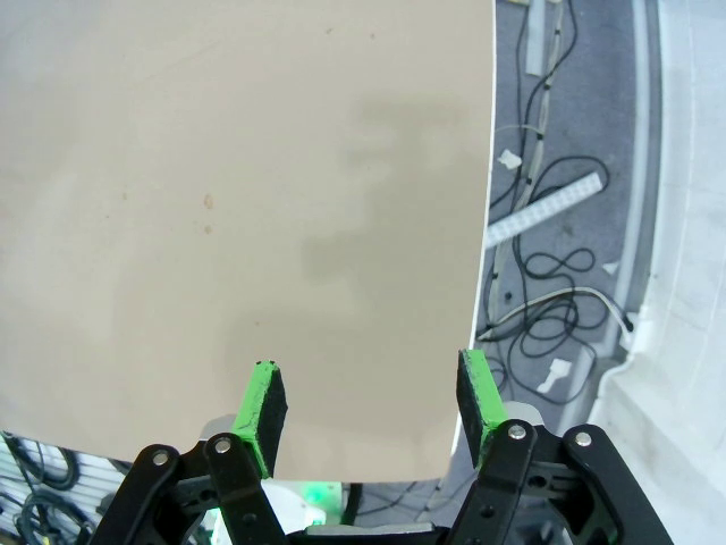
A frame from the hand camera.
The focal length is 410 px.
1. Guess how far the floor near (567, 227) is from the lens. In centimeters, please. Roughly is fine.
Somewhere near 126 cm.
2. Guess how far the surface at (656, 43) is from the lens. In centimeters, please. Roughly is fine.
Somewhere near 101 cm.
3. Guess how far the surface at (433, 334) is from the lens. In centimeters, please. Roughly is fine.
Somewhere near 35 cm.
